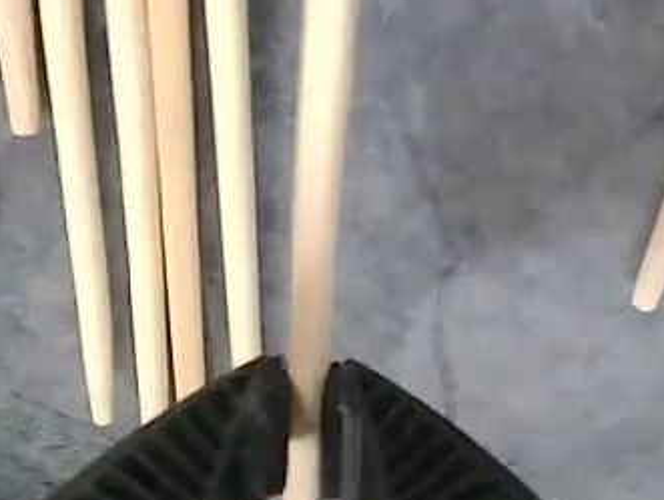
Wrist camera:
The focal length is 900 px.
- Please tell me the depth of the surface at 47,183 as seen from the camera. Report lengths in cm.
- Depth: 15.1 cm.
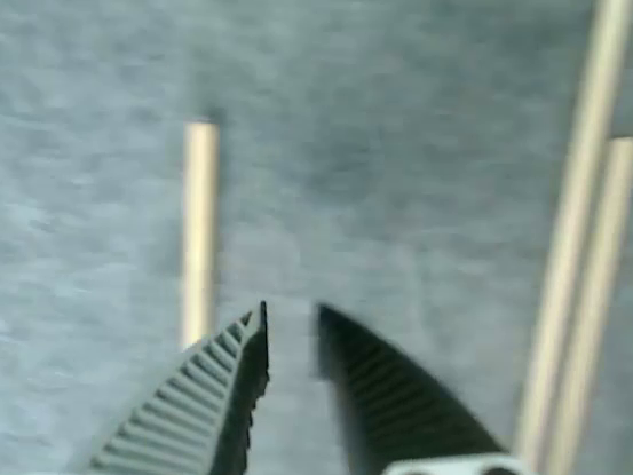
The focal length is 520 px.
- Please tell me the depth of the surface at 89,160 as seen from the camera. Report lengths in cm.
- Depth: 15.3 cm.
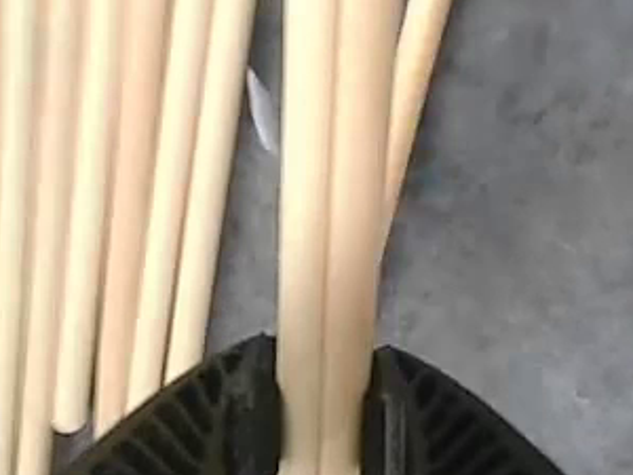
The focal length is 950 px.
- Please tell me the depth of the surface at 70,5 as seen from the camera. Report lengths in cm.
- Depth: 14.4 cm.
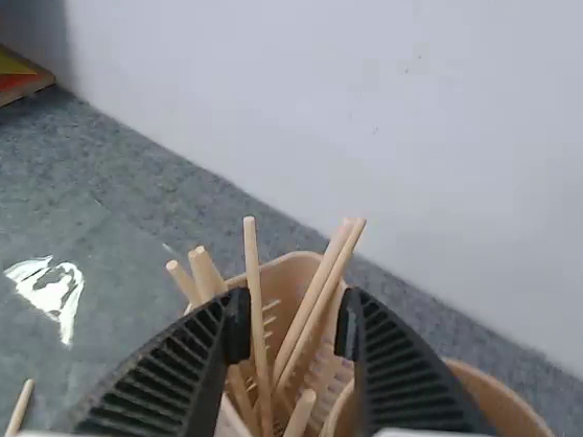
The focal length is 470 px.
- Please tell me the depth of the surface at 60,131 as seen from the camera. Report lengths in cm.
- Depth: 48.0 cm.
